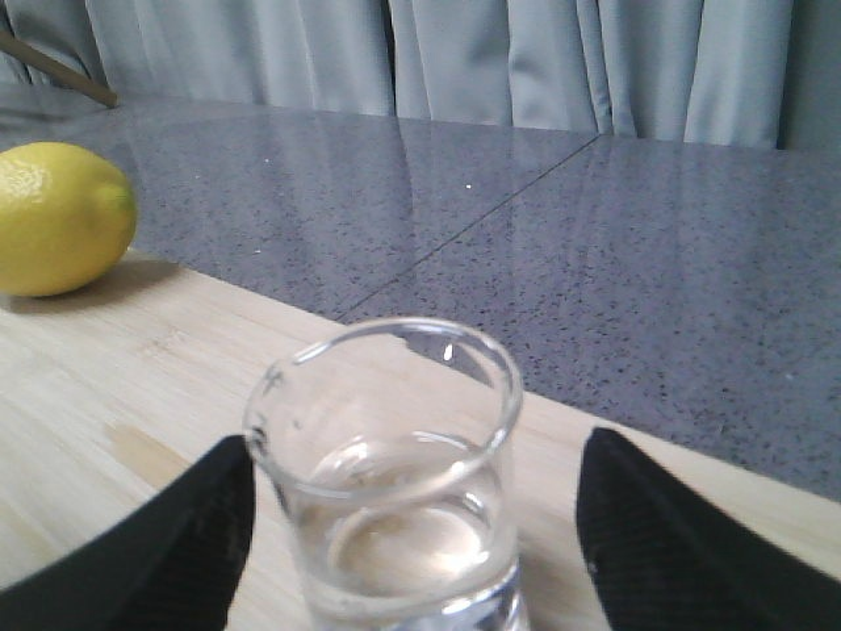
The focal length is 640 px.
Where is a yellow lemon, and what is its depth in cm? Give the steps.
Position in the image: (68, 210)
Edge pixels: (68, 145), (68, 289)
Size in the image = 289 − 145 = 144 px
Actual size ≈ 6.1 cm
Depth = focal length × actual size ÷ size in the image = 640 × 6.1 ÷ 144 = 27.1 cm
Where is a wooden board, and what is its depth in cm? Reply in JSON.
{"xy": [129, 371], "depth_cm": 23.6}
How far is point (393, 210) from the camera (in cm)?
40.1
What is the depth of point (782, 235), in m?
0.321
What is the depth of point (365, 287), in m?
0.314
